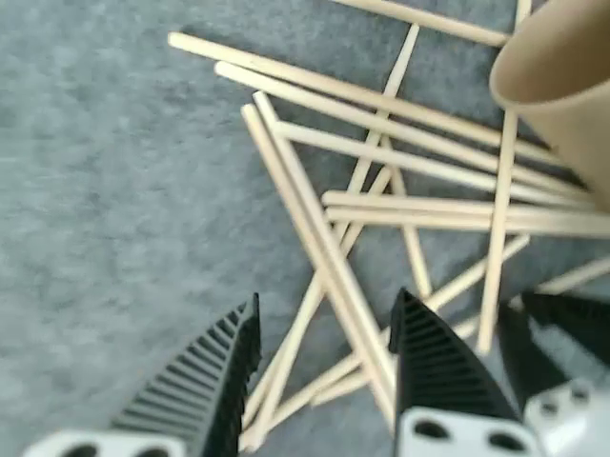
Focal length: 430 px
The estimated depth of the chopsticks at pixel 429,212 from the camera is 19 centimeters.
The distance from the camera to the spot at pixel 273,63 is 17 centimeters.
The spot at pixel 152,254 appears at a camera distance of 18 centimeters.
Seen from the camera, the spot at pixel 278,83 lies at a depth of 17 centimeters.
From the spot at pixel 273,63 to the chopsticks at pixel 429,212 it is 9 centimeters.
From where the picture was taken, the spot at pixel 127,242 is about 18 centimeters away.
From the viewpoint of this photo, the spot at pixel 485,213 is 19 centimeters away.
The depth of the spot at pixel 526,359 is 17 centimeters.
